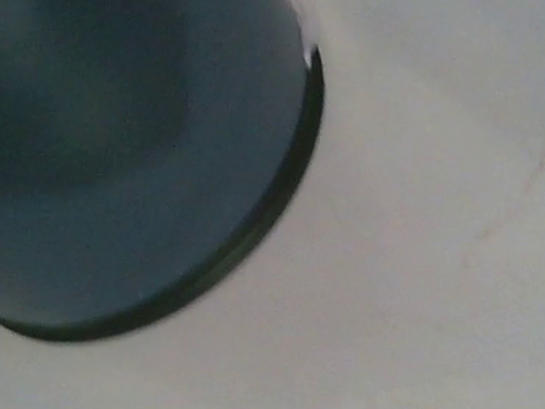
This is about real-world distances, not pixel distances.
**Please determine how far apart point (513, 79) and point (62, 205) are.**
7.4 inches

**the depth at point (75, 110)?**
6.7 inches

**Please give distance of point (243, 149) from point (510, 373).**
5.0 inches

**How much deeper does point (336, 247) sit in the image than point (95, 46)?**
3.0 inches

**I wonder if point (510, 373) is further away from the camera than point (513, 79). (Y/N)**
N

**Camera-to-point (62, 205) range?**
7.4 inches

